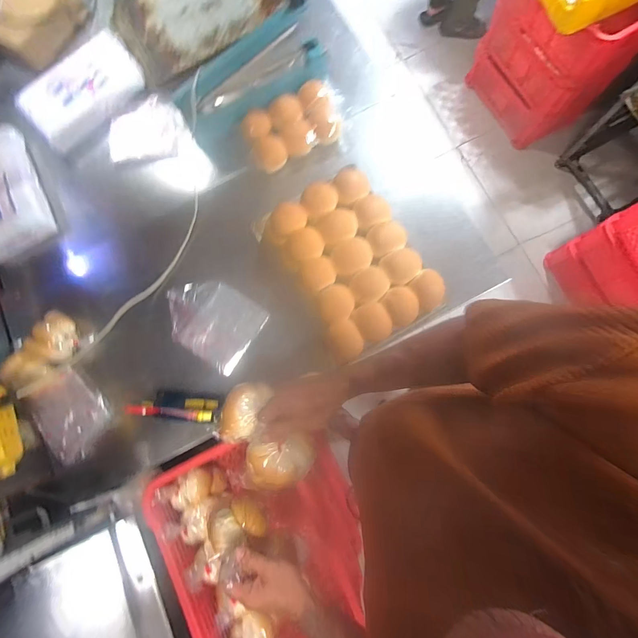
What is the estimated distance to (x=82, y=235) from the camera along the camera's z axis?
0.922 m

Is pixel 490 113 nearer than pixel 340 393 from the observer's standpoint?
No

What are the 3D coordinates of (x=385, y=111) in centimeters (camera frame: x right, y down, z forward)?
(33.2, -104.2, 160.7)

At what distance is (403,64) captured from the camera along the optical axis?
5.667ft

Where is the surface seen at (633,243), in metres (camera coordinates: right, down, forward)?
(1.081, -0.259, 1.100)

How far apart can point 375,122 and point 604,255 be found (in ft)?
3.798

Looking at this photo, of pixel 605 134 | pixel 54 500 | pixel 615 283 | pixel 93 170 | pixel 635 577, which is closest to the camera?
pixel 635 577

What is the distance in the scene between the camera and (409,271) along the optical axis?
0.731 m

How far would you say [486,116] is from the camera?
1.662 m

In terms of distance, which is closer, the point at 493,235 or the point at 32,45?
the point at 32,45

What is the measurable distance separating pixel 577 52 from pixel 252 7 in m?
1.198

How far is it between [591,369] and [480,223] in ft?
5.370

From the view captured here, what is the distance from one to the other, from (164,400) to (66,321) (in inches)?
12.43

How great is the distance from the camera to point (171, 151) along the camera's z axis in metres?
0.922

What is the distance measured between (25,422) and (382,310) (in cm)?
87.5

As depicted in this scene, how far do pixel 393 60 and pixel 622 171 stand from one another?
1.267m

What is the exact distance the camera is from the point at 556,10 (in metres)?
1.087

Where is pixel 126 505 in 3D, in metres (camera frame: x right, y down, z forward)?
(-0.463, 0.448, 0.771)

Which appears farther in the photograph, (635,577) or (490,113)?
(490,113)

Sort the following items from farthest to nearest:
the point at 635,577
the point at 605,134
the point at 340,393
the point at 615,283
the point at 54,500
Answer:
1. the point at 605,134
2. the point at 615,283
3. the point at 54,500
4. the point at 340,393
5. the point at 635,577

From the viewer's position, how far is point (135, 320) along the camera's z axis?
0.898 meters

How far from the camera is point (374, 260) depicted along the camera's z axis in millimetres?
764

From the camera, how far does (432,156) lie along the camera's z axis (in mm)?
1690
